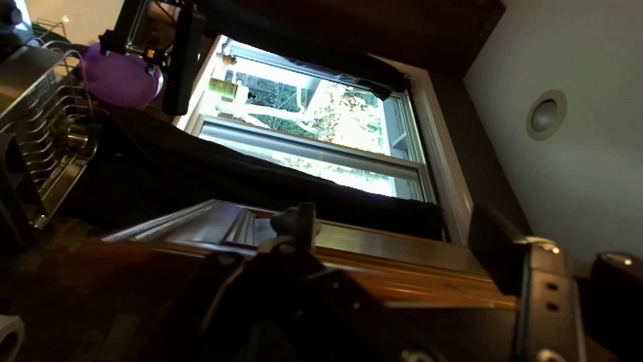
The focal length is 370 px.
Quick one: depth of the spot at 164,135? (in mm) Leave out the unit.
1089
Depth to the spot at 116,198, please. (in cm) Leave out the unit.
94.7
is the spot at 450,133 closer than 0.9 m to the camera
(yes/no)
no
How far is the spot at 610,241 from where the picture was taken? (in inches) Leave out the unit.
39.9
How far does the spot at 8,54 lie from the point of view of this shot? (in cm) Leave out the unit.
74.5
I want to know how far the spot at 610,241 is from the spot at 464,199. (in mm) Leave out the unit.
420
